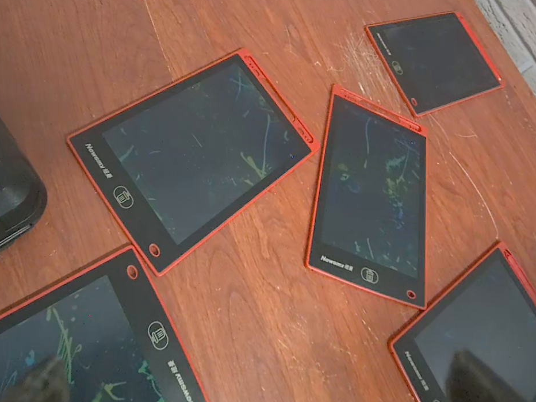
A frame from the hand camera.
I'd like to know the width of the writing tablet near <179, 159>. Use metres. approx. 0.142 m
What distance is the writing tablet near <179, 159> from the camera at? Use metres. approx. 0.378 m
